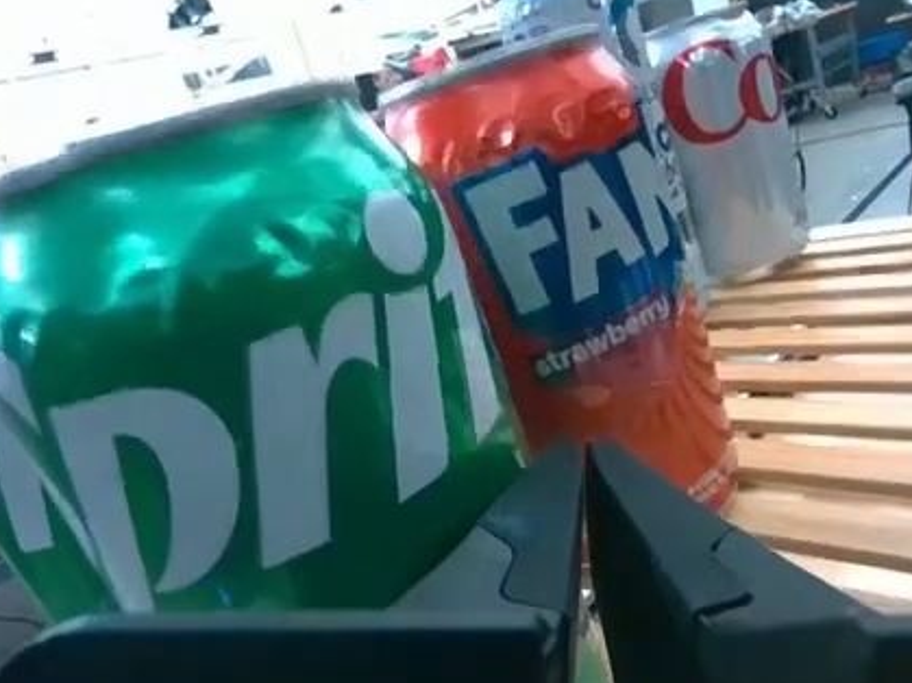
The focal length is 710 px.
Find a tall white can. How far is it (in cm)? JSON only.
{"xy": [712, 53], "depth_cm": 30.4}
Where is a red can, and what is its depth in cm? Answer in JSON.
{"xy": [519, 129], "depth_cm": 13.7}
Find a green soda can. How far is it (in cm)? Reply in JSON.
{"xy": [238, 381], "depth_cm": 8.1}
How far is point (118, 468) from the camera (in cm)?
8.2
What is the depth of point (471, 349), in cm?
10.4
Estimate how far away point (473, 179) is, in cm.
14.0
